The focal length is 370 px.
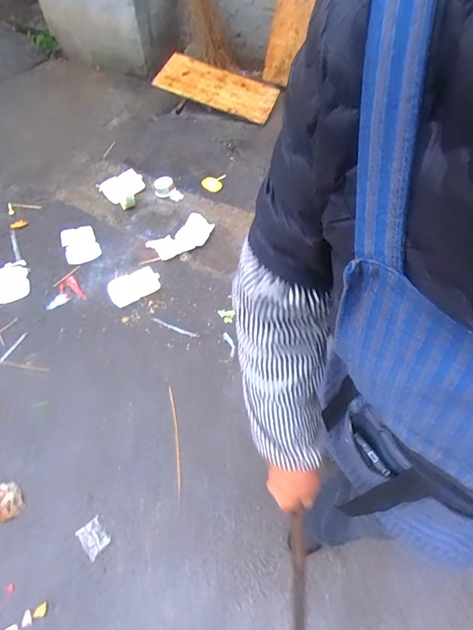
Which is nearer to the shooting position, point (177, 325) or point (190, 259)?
point (177, 325)

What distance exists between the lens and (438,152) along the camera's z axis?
6.45 inches

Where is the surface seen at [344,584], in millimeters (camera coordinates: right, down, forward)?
(307, 768, 1068)

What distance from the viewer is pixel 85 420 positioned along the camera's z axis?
52.50 inches

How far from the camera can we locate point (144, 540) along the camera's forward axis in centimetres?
113.0

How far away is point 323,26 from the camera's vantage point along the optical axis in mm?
180

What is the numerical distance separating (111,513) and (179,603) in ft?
1.05

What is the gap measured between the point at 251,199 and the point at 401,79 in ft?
6.75

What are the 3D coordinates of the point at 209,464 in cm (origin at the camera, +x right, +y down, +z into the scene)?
(-9.1, 49.5, 123.7)

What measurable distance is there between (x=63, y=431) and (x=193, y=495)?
0.52m

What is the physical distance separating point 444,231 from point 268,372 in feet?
0.95

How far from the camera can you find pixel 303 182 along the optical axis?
0.25m

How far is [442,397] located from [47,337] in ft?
5.32

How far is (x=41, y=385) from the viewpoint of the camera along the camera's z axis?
4.627 feet

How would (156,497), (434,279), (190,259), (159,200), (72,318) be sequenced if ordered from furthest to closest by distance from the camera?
(159,200), (190,259), (72,318), (156,497), (434,279)

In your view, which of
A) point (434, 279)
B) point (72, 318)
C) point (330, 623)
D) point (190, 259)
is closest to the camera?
point (434, 279)

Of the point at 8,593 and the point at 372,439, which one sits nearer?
the point at 372,439

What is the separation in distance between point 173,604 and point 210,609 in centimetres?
10.3

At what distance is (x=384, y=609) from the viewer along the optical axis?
3.382 feet

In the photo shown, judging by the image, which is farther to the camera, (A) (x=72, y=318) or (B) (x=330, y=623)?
(A) (x=72, y=318)

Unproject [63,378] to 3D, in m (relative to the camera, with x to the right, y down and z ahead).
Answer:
(-0.658, 0.242, 1.426)

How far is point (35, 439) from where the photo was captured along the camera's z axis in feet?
4.29

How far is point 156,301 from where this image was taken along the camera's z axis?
65.73 inches
